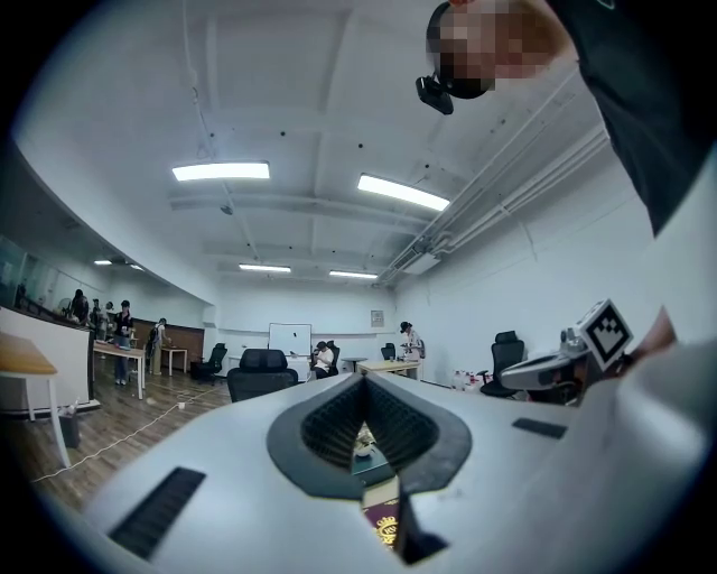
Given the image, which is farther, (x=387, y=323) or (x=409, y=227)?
(x=387, y=323)

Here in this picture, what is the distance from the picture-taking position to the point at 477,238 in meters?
2.738

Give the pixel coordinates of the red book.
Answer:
(384,525)

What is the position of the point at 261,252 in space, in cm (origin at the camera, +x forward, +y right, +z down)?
(383.5, -246.5, -89.3)

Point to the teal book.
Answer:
[371,461]

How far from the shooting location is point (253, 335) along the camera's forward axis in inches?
164.87

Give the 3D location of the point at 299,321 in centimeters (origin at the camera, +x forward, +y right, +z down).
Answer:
(468.6, -174.7, 95.7)

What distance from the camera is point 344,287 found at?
17.663ft

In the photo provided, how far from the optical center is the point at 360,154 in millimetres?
2069

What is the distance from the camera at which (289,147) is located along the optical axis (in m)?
1.870

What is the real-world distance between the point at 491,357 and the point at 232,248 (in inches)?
238.53

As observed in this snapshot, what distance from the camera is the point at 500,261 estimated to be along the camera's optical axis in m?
2.306

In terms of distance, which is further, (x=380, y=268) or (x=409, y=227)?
(x=380, y=268)

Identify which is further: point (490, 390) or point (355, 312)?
point (355, 312)

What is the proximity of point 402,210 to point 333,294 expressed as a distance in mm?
3234

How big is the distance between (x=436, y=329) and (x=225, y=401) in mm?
4617

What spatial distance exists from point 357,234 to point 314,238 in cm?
97.9

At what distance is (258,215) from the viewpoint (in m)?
2.915

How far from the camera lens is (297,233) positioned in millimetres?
3538
